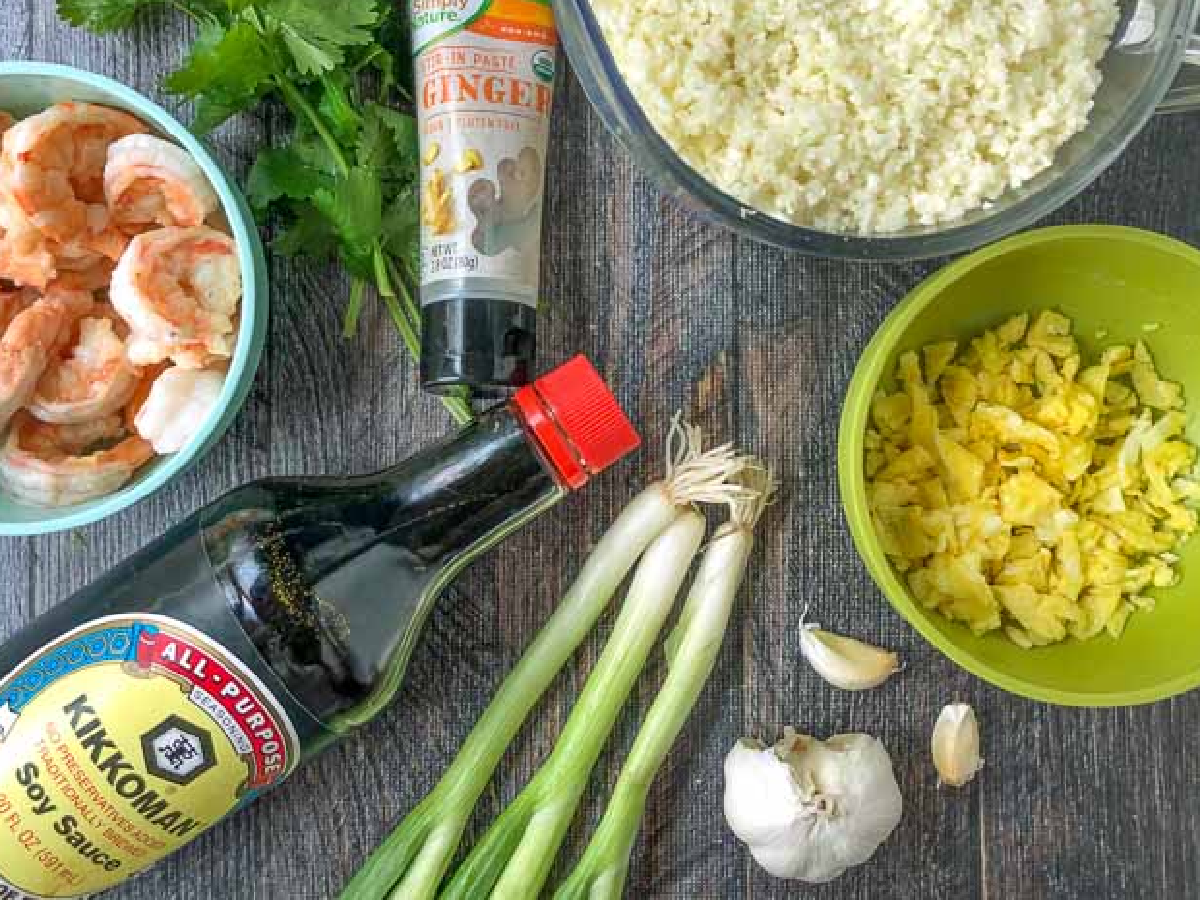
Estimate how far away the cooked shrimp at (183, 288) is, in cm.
42.8
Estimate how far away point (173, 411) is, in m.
0.43
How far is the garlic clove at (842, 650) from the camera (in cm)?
47.3
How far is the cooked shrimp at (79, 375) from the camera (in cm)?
43.9
